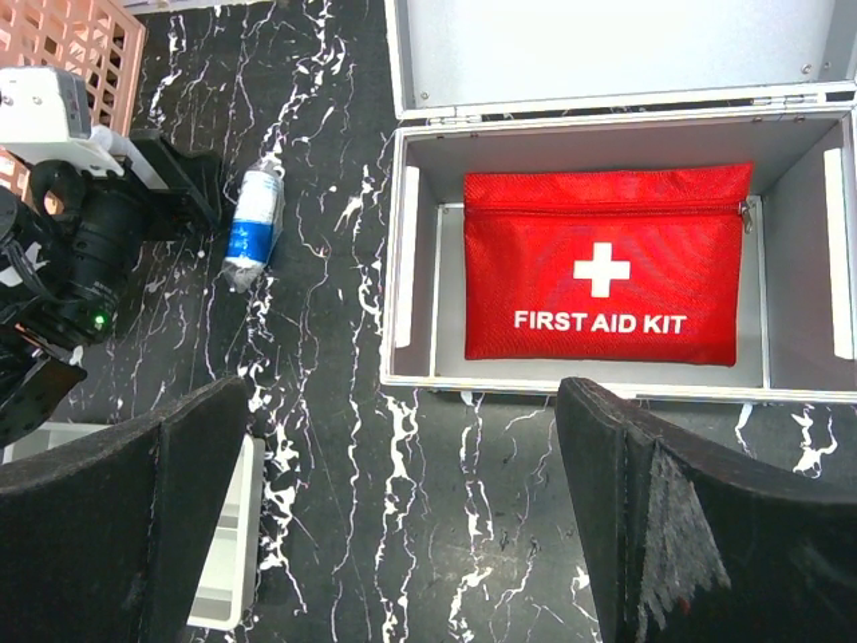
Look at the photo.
### Where does the white bottle at 257,221 sit laterally compared with the fingertips?
Left 5.2 inches.

### How far ahead, along the approach direction, is the white bottle at 257,221 from the gripper fingers?
10.7 inches.

### Please tell me the depth of the red first-aid pouch at 591,264 as seen from the camera.
14.1 inches.

